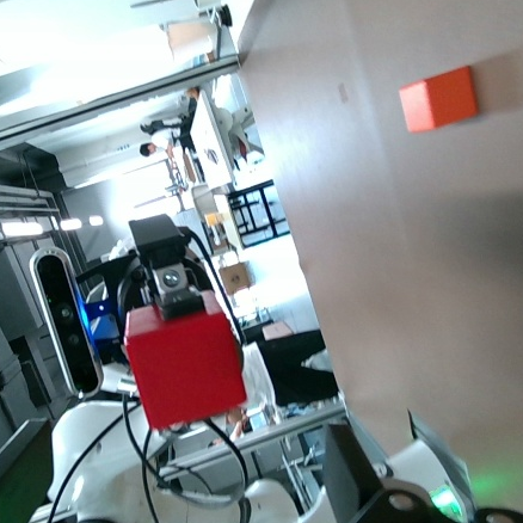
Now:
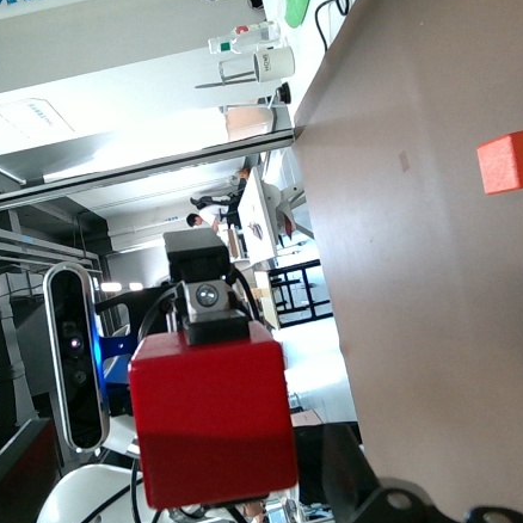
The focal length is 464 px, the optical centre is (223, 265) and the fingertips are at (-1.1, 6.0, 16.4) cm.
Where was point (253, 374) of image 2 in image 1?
[212, 338]
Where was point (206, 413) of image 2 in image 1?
[185, 366]
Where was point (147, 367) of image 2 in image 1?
[137, 341]
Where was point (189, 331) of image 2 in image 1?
[162, 311]
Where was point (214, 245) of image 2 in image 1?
[171, 235]
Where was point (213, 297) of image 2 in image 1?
[176, 279]
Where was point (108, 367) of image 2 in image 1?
[93, 326]
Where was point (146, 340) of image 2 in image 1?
[130, 316]
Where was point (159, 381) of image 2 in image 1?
[146, 350]
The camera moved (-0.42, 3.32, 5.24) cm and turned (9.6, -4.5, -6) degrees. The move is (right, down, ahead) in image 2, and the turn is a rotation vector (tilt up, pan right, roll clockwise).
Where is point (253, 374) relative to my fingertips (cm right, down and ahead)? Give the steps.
Match in image 1: (212, 338)
Lens distortion: small
With the camera's turn undone = (212, 338) rotated by (-9.6, 4.5, 6) degrees = (237, 421)
Disparity in y = 421 - 374 = 47 px
Pixels from centre = 421 - 265 = 156 px
Depth = (focal length * move down - pixels from centre * move ahead) / disparity = (464 * 3.32 - 156 * 5.24) / 47 = (1540.48 - 817.44) / 47 = 723.04 / 47 = 15.4 cm
Right of the camera = (x - centre x) * depth / focal length = (253 - 223) * 15.4 / 464 = 1.0 cm
Down from the camera = (y - centre y) * depth / focal length = (374 - 265) * 15.4 / 464 = 3.6 cm
Offset = (right, down, depth) - fingertips = (1.0, 3.6, 15.4) - (-1.1, 6.0, 16.4) = (2.1, -2.4, -1.0) cm
Between the fingers? no
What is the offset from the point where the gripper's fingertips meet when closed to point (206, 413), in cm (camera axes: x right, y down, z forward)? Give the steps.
Match in image 1: (185, 366)
Lens distortion: small
With the camera's turn undone = (185, 366) rotated by (-9.6, 4.5, 6) degrees = (205, 448)
Disparity in y = 448 - 413 = 35 px
Pixels from centre = 448 - 265 = 183 px
Depth = (focal length * move down - pixels from centre * move ahead) / disparity = (464 * 3.32 - 183 * 5.24) / 35 = (1540.48 - 958.92) / 35 = 581.56 / 35 = 16.6 cm
Right of the camera = (x - centre x) * depth / focal length = (206 - 223) * 16.6 / 464 = -0.6 cm
Down from the camera = (y - centre y) * depth / focal length = (413 - 265) * 16.6 / 464 = 5.3 cm
Offset = (right, down, depth) - fingertips = (-0.6, 5.3, 16.6) - (-1.1, 6.0, 16.4) = (0.5, -0.7, 0.2) cm
Between the fingers? yes
